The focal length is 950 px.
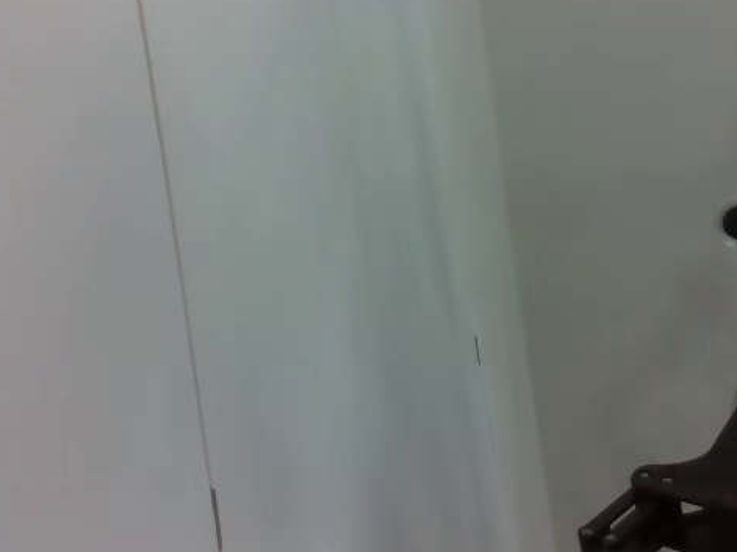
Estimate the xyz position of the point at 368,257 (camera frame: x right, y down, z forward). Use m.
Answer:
(0.000, -0.020, 1.024)

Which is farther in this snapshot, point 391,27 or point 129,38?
point 391,27

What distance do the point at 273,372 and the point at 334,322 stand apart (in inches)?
5.46

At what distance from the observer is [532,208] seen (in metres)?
1.71

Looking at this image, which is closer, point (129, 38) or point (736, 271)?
point (129, 38)

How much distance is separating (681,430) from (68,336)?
133.3 cm

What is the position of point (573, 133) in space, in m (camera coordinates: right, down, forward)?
(0.363, -0.253, 1.672)

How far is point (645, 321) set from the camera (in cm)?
166.3

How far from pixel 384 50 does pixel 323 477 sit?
541 millimetres

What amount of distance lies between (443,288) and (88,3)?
743mm

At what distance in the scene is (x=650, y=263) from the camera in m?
1.65

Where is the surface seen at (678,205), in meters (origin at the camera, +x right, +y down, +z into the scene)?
(0.532, -0.121, 1.625)

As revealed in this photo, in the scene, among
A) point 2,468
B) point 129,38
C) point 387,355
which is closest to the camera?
point 2,468

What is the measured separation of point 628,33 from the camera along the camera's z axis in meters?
1.63

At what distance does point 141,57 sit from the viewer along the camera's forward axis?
66.4 centimetres

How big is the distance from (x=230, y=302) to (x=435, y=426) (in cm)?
50.0

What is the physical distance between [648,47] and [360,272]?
87.9cm

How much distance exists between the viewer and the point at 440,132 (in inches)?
53.00

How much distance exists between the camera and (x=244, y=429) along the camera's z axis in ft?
2.44

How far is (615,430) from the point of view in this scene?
170.3 centimetres

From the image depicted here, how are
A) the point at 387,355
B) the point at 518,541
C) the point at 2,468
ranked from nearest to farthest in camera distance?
the point at 2,468
the point at 387,355
the point at 518,541

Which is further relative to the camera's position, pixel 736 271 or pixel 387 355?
pixel 736 271

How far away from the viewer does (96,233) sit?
598 millimetres
